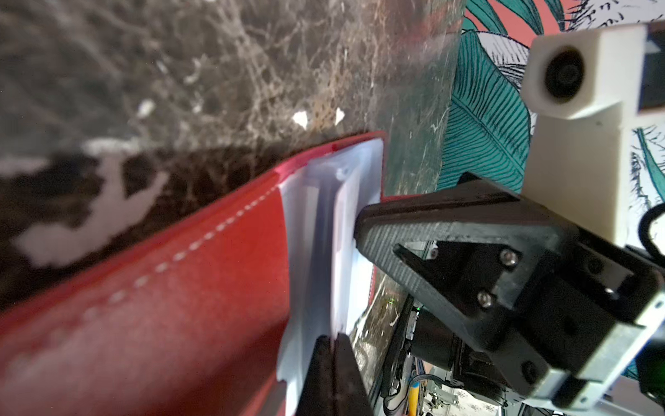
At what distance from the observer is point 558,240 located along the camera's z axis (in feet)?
0.385

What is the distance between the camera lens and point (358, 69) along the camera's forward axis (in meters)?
0.120

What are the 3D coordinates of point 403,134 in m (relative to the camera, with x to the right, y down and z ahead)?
(0.056, -0.055, 0.221)

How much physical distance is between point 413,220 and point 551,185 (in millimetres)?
81

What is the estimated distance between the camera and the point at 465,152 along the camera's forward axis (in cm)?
59.4

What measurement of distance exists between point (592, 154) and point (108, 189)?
0.167 m

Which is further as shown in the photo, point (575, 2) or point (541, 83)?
point (575, 2)

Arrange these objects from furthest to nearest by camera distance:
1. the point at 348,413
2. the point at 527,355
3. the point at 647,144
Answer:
the point at 647,144 > the point at 527,355 > the point at 348,413

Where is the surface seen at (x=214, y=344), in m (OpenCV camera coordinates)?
(-0.026, 0.028, 0.064)

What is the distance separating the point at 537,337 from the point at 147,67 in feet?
0.537

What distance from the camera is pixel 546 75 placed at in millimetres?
121

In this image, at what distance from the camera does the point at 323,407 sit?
6.8cm

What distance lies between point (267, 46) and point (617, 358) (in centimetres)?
15.9

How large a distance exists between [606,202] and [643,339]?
49mm

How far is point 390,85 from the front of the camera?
16.5 centimetres

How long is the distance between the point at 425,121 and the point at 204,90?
0.284 m

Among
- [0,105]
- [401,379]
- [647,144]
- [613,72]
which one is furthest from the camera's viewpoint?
[647,144]

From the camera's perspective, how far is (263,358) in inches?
3.25

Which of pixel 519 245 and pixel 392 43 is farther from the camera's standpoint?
pixel 392 43

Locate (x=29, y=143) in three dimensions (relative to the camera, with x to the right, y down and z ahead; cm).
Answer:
(-3.9, -0.8, 3.5)

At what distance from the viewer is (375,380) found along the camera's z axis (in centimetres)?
30.1

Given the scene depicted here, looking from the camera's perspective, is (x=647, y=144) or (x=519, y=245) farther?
(x=647, y=144)

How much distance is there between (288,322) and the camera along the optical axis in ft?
0.302
